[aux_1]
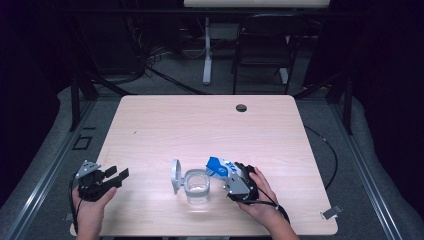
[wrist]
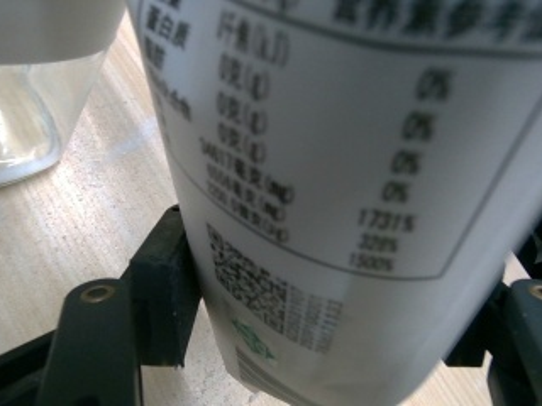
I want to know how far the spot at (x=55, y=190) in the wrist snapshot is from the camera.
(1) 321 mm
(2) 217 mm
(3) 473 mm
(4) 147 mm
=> 4
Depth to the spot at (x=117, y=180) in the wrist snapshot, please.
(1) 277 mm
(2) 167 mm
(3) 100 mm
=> 2
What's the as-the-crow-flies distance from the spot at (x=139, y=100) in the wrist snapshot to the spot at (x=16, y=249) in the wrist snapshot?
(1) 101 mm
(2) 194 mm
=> 1
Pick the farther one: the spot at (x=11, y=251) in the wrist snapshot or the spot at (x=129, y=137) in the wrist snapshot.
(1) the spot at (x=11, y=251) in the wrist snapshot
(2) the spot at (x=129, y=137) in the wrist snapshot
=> 2
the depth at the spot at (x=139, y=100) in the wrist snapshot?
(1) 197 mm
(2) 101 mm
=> 1
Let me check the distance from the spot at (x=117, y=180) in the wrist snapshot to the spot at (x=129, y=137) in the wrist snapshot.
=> 26 mm
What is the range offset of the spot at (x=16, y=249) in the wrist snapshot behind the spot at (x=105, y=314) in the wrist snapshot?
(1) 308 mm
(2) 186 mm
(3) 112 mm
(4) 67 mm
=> 4
